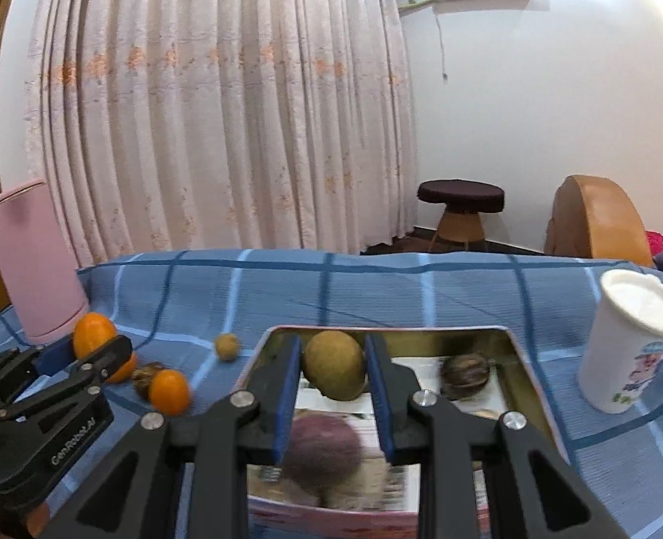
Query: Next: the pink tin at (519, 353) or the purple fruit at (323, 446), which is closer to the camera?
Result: purple fruit
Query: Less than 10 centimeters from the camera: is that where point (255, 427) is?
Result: yes
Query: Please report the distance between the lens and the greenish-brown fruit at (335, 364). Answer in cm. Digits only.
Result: 10.4
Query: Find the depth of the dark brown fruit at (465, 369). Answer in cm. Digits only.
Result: 20.3
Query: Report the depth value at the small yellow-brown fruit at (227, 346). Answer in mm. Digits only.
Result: 269
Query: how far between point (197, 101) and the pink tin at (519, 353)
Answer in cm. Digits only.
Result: 129.5
